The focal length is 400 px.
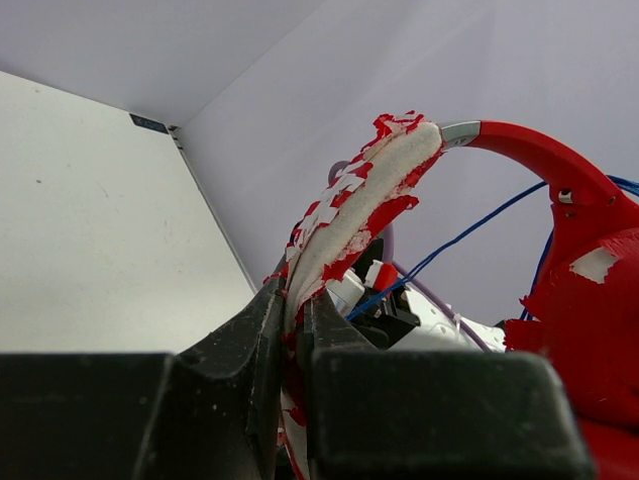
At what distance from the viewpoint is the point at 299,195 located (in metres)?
0.93

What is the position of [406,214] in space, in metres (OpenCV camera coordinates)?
(0.180, -0.052, 0.830)

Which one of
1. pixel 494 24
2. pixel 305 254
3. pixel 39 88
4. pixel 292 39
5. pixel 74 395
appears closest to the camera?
pixel 74 395

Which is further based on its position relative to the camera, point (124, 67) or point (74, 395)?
point (124, 67)

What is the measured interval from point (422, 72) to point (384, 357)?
880mm

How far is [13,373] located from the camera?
0.108ft

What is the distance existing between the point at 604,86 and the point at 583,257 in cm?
72.1

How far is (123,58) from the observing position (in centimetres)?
74.7

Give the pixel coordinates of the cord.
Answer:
(482,223)

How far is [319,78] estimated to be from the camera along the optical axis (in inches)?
35.32

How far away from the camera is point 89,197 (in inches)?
25.59

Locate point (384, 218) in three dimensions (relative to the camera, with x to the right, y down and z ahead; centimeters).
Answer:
(2.0, -0.7, 12.7)

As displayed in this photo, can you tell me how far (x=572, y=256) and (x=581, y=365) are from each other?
0.151 feet

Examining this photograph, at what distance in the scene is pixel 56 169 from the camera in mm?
622

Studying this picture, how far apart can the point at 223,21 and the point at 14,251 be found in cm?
57.7

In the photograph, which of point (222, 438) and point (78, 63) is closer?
point (222, 438)

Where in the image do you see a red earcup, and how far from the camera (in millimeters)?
[592,331], 159 millimeters

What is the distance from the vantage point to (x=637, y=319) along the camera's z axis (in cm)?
15.4

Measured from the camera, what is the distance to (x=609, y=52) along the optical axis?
690 millimetres
